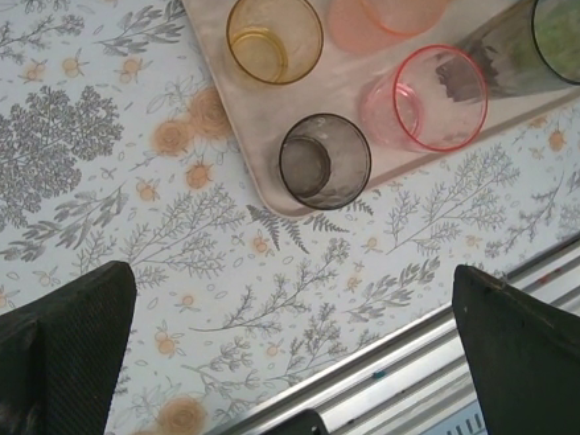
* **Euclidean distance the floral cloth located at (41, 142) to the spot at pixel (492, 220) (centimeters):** 43
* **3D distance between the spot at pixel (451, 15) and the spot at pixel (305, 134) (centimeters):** 20
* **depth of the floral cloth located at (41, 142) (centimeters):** 41
